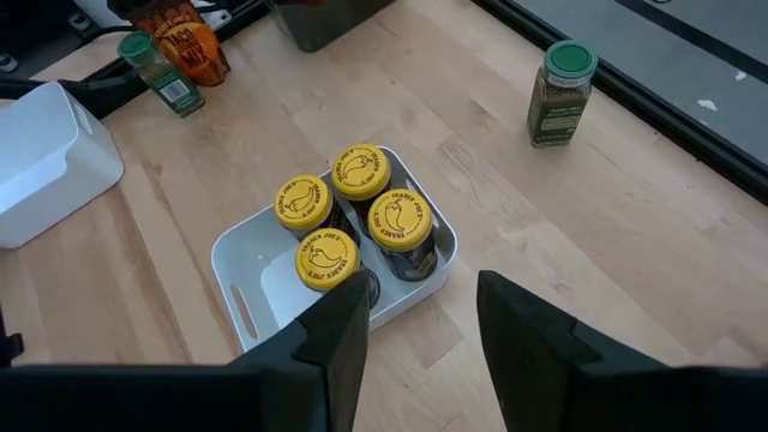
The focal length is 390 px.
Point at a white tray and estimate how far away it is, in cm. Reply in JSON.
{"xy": [255, 250], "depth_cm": 39.8}
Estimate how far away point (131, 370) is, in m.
0.036
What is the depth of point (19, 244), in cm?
49.4
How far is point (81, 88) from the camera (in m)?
0.531
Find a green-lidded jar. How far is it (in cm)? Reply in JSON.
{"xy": [163, 77], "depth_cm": 48.5}
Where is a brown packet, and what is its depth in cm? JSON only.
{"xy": [169, 18], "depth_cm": 48.2}
